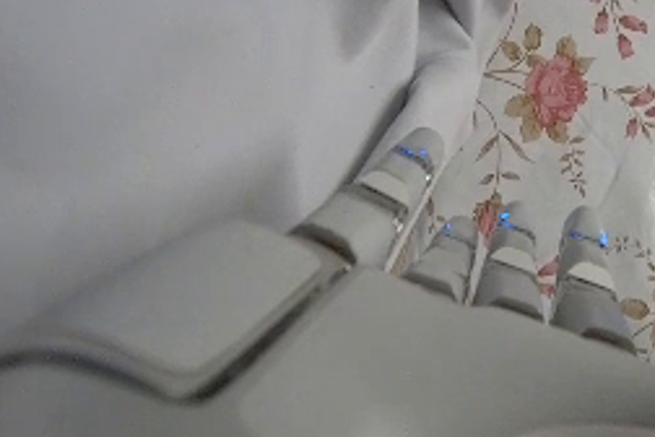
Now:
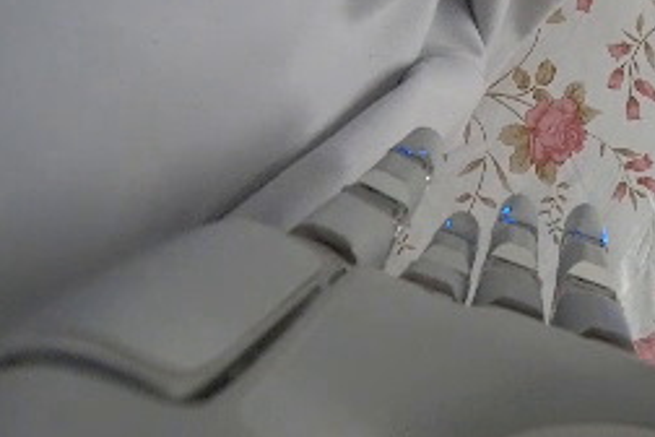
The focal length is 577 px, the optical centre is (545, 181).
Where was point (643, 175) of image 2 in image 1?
[650, 107]
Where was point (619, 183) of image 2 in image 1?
[629, 121]
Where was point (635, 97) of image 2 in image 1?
[624, 34]
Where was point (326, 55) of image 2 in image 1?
[335, 101]
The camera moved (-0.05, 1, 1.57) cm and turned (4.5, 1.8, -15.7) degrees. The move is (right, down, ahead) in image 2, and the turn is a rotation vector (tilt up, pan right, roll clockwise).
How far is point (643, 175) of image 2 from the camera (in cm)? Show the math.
Same point in image 1: (650, 107)
Lens distortion: small
Without the rotation = (650, 107) rotated by (-4.5, -1.8, 15.7) degrees = (641, 181)
Shift in y = 181 - 175 = 6 px, too small to triangulate
Depth ≈ 51.9 cm
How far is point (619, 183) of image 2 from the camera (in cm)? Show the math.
Same point in image 1: (629, 121)
Lens distortion: small
Without the rotation = (629, 121) rotated by (-4.5, -1.8, 15.7) degrees = (617, 188)
Shift in y = 188 - 183 = 5 px, too small to triangulate
Depth ≈ 51.6 cm
